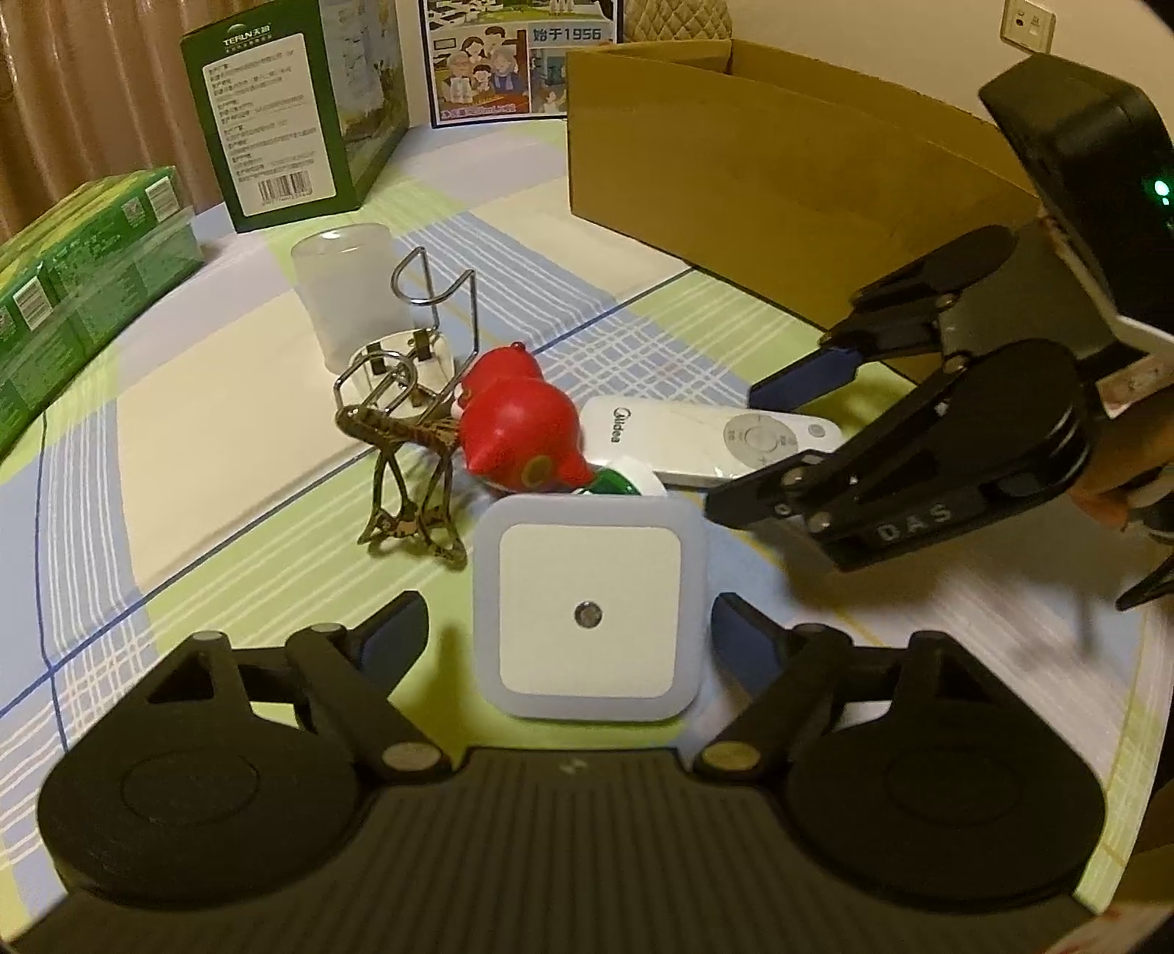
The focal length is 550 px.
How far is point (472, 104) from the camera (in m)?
0.538
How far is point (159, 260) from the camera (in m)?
0.319
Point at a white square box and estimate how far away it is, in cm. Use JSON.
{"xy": [588, 591], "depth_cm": 14.5}
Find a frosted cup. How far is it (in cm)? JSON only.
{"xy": [344, 266], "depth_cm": 22.5}
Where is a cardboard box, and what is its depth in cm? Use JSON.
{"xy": [299, 94], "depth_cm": 31.3}
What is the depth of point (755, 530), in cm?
20.7
